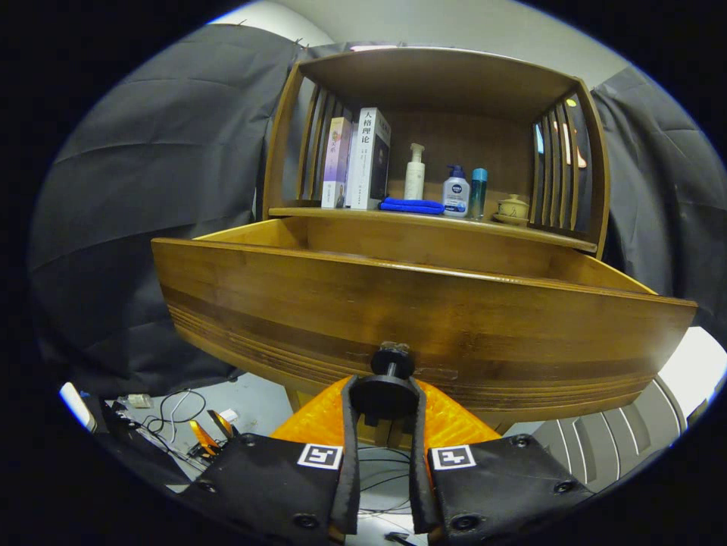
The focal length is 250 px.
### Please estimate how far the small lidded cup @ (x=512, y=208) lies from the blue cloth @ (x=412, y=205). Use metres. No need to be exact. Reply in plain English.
The actual distance between the small lidded cup @ (x=512, y=208) and the blue cloth @ (x=412, y=205) is close to 0.25 m.

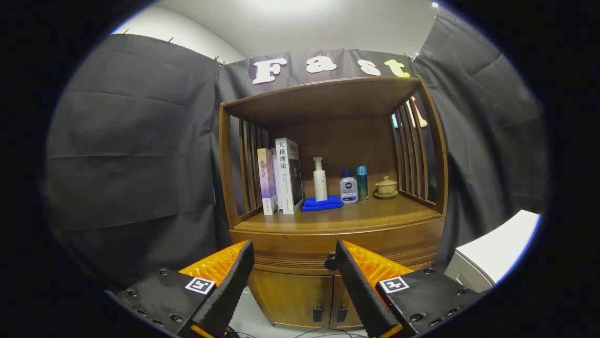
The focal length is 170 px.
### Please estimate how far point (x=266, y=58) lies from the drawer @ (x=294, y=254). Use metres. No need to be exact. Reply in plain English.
The actual distance between point (x=266, y=58) and the drawer @ (x=294, y=254) is close to 1.62 m.

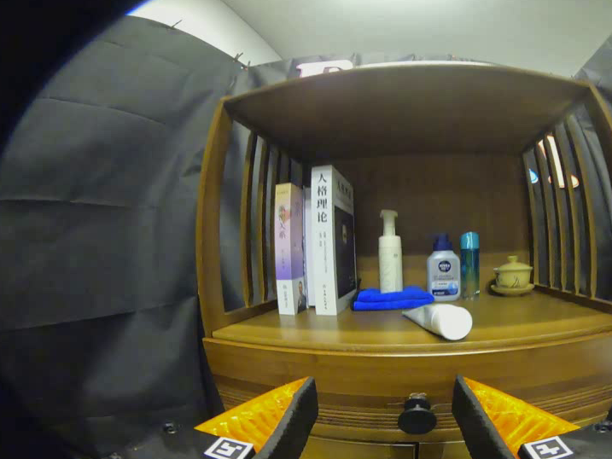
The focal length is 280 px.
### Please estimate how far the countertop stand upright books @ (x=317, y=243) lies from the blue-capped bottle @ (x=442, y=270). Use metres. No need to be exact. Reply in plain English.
The actual distance between the countertop stand upright books @ (x=317, y=243) and the blue-capped bottle @ (x=442, y=270) is close to 0.23 m.

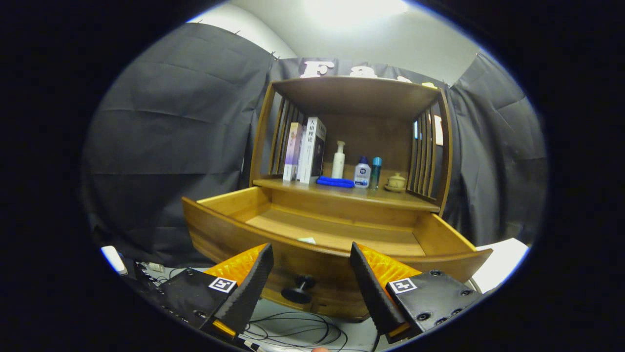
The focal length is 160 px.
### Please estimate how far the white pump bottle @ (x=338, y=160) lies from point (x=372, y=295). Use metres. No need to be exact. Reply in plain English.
The actual distance between the white pump bottle @ (x=338, y=160) and point (x=372, y=295) is close to 0.58 m.

